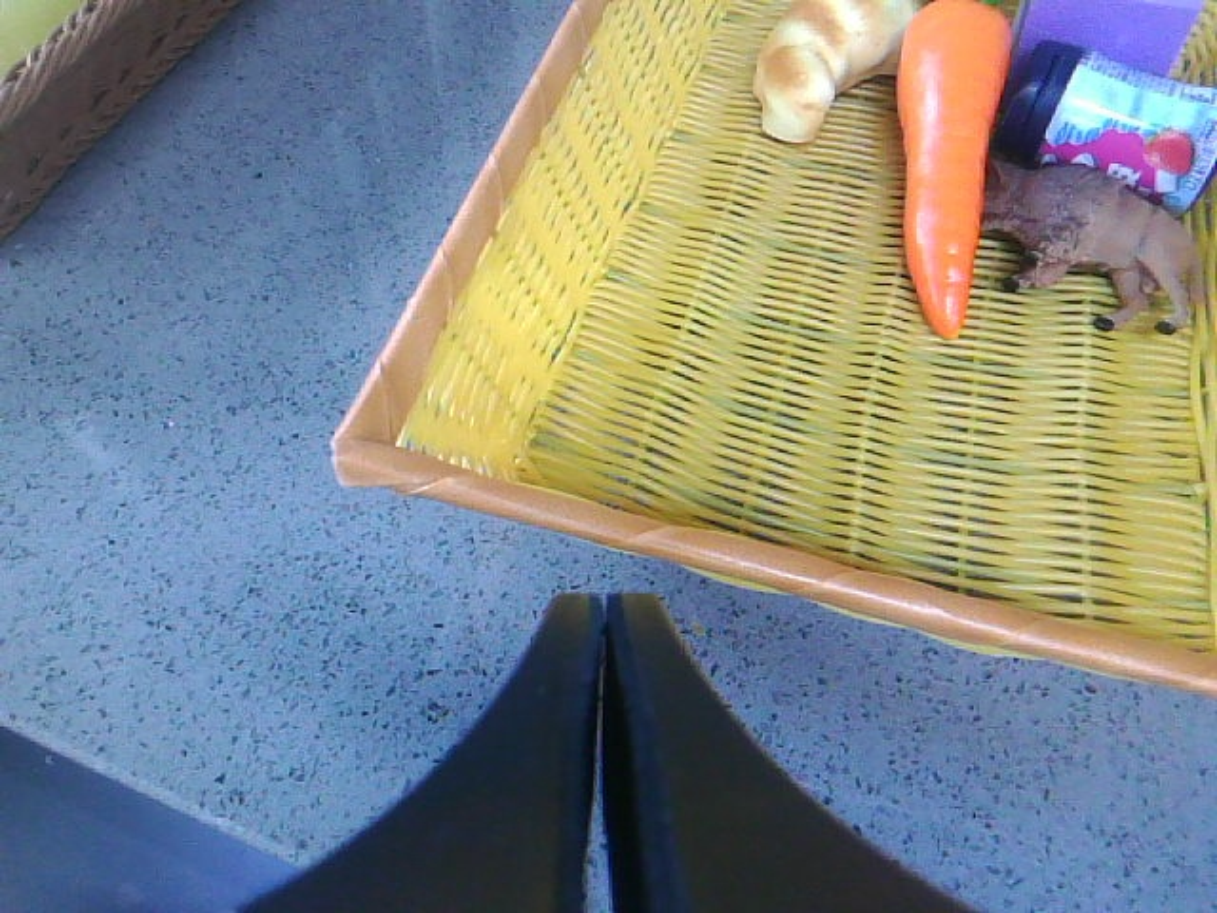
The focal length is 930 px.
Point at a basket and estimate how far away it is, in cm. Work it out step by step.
Pixel: (107, 56)
Opposite edges: (44, 44), (119, 118)
Span in pixels = √((119 - 44)² + (118 - 44)²) = 105 px
Physical span ≈ 4.2 cm
Depth = focal length × physical span / span in pixels = 930 × 4.2 / 105 = 37.2 cm
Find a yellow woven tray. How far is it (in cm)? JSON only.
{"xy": [660, 350], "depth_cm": 33.5}
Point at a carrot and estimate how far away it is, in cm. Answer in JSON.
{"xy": [957, 38], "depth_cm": 36.2}
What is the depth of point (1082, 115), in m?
0.359
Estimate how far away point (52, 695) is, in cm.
28.8
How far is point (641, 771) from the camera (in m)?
0.075
